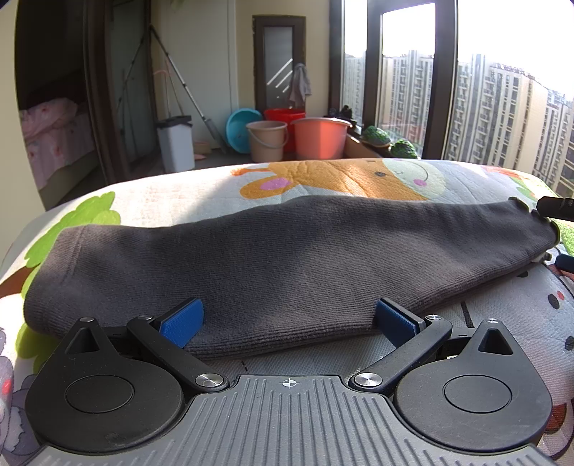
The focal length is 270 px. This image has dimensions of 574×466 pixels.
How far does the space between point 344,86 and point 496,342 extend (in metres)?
2.290

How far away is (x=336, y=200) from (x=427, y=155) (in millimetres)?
1041

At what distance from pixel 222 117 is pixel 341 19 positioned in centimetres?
127.8

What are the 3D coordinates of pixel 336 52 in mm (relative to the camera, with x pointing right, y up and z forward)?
(394, 1467, 1812)

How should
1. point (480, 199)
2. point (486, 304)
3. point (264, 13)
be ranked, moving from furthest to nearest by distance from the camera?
point (264, 13), point (480, 199), point (486, 304)

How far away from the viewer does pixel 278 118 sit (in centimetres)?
186.0

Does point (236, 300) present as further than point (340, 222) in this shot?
No

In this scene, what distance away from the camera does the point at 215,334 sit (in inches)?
5.19

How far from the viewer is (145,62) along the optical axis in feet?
5.113

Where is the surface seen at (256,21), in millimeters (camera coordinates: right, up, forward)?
(-243, 1650, 1622)

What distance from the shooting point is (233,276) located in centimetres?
16.6

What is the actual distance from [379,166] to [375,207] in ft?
0.532

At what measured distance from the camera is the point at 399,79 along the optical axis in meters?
1.232

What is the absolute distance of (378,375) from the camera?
62 millimetres

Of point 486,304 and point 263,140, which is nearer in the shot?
point 486,304

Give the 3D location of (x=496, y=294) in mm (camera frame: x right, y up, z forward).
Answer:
(151, -44, 148)

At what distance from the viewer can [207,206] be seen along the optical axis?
271 millimetres

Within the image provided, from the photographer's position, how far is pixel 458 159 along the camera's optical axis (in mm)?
958

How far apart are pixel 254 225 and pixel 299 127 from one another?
63.72 inches

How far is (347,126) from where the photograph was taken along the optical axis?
162.5 centimetres

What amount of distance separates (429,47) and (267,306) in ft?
4.506

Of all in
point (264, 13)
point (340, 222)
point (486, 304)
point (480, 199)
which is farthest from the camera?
point (264, 13)

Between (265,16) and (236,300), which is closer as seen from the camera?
(236,300)
